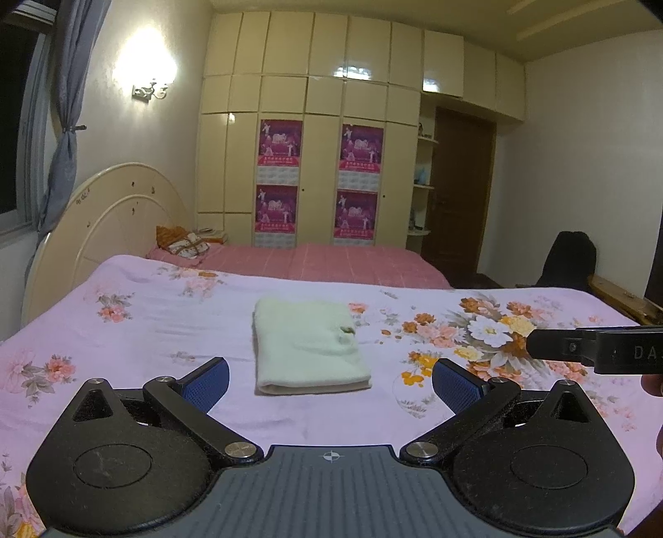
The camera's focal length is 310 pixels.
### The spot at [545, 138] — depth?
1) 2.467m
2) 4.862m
1

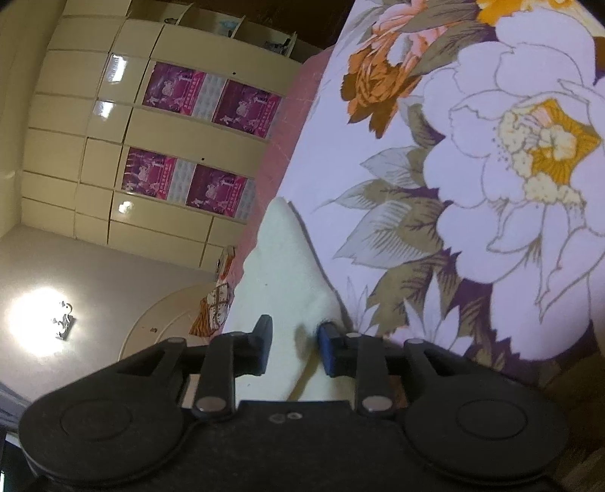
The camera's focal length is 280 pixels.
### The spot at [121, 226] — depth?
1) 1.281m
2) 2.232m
2

